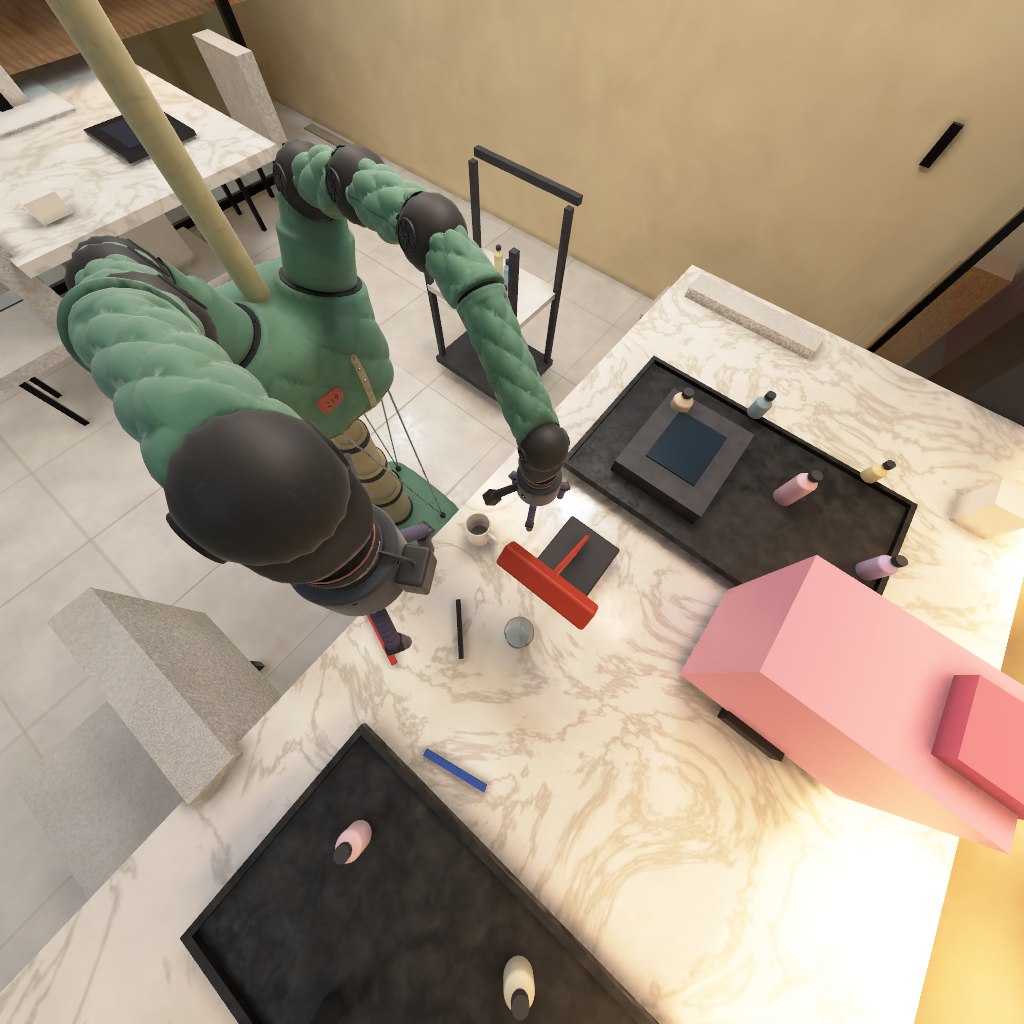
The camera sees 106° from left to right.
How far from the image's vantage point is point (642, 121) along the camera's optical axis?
2068mm

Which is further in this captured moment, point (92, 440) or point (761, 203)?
point (92, 440)

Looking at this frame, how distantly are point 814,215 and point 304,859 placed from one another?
311.8cm

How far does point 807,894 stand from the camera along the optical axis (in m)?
0.81

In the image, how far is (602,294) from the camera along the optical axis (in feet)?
9.04

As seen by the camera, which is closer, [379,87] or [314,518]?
[314,518]

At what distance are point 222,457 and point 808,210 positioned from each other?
109.79 inches

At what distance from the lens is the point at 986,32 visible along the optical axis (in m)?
1.31

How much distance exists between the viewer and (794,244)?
2034 mm

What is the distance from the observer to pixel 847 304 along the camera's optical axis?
2.07 m

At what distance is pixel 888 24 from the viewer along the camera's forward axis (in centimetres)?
141.7

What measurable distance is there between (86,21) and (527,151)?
9.309 feet

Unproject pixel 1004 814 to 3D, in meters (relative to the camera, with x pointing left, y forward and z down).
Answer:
(-0.754, 0.588, 0.463)

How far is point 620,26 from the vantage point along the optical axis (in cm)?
186.2

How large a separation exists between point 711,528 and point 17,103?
4.06 metres

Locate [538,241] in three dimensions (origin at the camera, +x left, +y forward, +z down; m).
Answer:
(-0.206, 2.975, -2.098)

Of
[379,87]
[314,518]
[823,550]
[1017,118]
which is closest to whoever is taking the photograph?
[314,518]

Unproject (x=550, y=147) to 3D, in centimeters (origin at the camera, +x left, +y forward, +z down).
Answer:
(-24.6, 245.3, -233.0)

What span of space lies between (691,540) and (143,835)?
180.0 centimetres

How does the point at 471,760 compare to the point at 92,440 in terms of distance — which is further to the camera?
the point at 92,440

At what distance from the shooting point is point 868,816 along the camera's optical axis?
2.860 ft

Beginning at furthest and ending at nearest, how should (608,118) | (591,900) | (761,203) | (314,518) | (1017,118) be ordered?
(608,118), (761,203), (1017,118), (591,900), (314,518)

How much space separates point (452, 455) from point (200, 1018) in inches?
76.93
